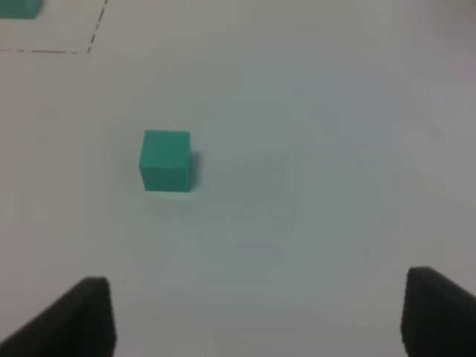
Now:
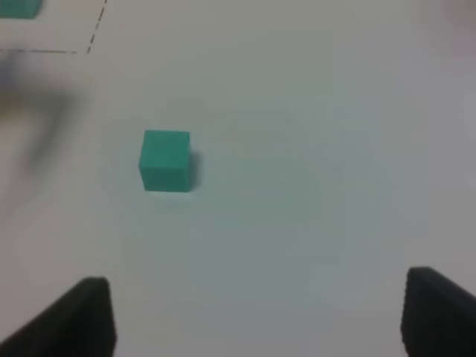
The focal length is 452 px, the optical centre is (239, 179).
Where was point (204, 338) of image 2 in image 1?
[204, 338]
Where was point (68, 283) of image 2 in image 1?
[68, 283]
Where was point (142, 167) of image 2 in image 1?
[142, 167]
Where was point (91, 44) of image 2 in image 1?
[91, 44]
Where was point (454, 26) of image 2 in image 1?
[454, 26]
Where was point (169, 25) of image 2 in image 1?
[169, 25]
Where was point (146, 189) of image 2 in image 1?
[145, 189]
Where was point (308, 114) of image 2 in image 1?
[308, 114]
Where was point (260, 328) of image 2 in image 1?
[261, 328]
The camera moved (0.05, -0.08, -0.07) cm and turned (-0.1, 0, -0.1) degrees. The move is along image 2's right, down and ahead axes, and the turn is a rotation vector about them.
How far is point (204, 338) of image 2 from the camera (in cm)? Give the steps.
Match in image 1: (204, 338)
Lens distortion: small
Without the rotation = (204, 338) rotated by (0.1, 0, 0.1) degrees = (204, 337)
Disparity in y = 337 − 338 = -1 px, too small to triangulate
Depth ≈ 33.2 cm
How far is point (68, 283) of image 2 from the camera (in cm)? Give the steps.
Match in image 1: (68, 283)
Lens distortion: small
Without the rotation = (68, 283) rotated by (0.1, 0, 0.1) degrees = (68, 282)
Disparity in y = 282 − 283 = -1 px, too small to triangulate
Depth ≈ 35.1 cm
